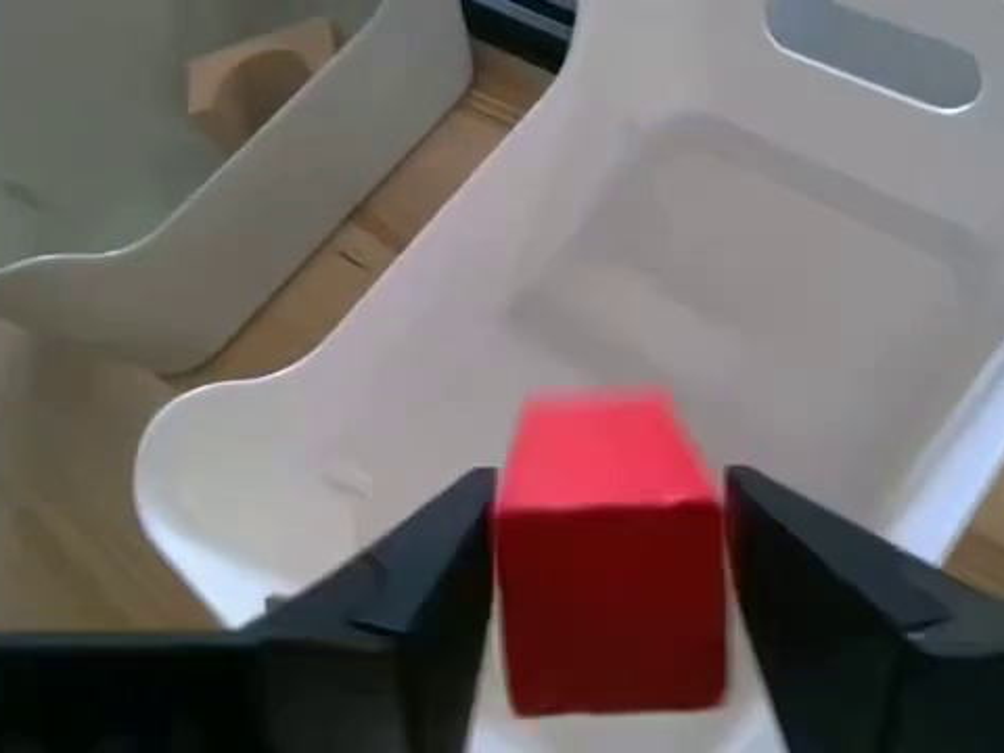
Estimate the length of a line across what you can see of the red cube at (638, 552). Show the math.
Actual size ≈ 2.8 cm
Opposite edges: (497, 557), (724, 549)
Size in the image = √((724 − 497)² + (557 − 549)²) = 227 px
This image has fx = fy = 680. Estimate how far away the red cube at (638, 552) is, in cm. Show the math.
Distance from the camera = focal length × actual size ÷ size in the image = 680 × 2.8 ÷ 227 = 8.4 cm
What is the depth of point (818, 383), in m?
0.202
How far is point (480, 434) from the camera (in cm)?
21.7
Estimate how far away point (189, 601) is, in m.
0.220
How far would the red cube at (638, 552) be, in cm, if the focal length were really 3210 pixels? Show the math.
Distance from the camera = focal length × actual size ÷ size in the image = 3210 × 2.8 ÷ 227 = 39.6 cm
